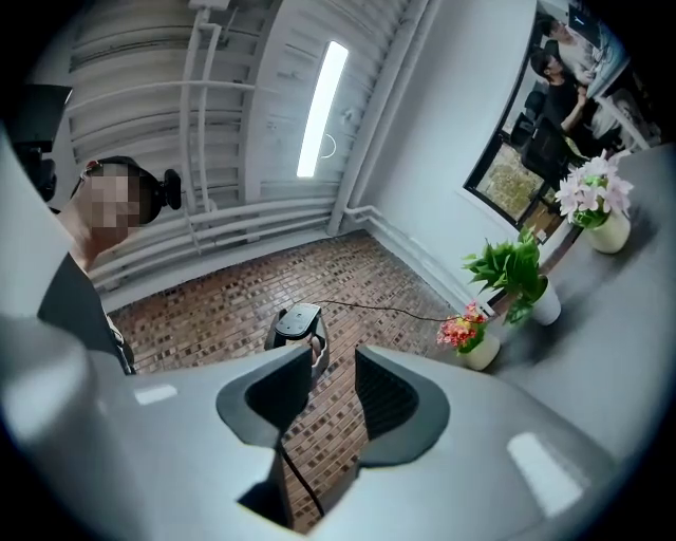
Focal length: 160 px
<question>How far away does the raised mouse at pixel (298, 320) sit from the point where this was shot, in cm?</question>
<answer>Close to 25.8 cm.</answer>
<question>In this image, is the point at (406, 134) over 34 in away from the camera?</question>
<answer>Yes</answer>
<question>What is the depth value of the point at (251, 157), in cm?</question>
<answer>116.9 cm or so.</answer>
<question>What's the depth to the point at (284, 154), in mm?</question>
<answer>1590 mm, roughly.</answer>
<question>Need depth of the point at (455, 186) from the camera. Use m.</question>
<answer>The point at (455, 186) sits about 1.585 m away.</answer>
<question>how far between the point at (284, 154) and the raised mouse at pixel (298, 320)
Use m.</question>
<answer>Roughly 2.011 m.</answer>
